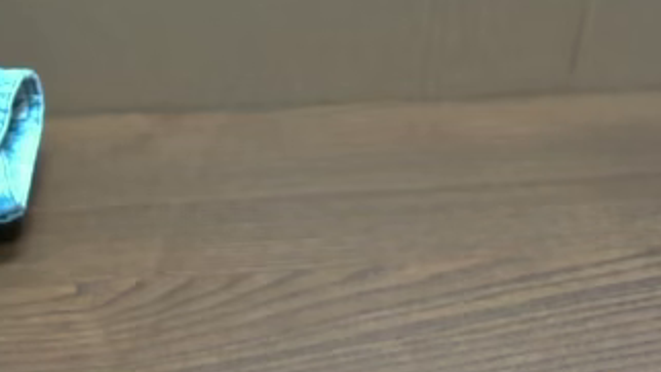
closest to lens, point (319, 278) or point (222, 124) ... point (319, 278)
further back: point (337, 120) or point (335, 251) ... point (337, 120)
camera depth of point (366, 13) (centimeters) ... 59.9
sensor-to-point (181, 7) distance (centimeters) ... 57.0
